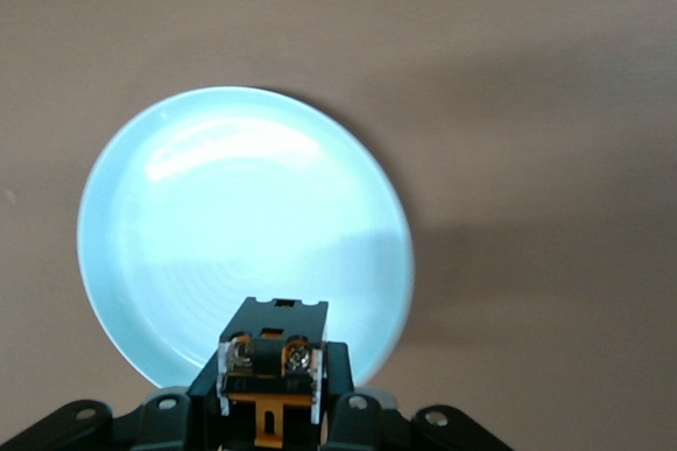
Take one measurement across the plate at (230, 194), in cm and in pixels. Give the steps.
Actual size: about 18.4 cm
Edges: (77, 238), (408, 232)
Size in the image = sqrt((408 - 77)^2 + (238 - 232)^2) = 331 px
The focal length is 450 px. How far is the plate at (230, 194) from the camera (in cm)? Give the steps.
Depth = focal length * actual size / size in the image = 450 * 18.4 / 331 = 25.0 cm
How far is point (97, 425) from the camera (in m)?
0.106
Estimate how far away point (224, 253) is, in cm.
25.5
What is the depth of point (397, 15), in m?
0.220
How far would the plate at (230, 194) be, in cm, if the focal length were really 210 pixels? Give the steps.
Depth = focal length * actual size / size in the image = 210 * 18.4 / 331 = 11.7 cm
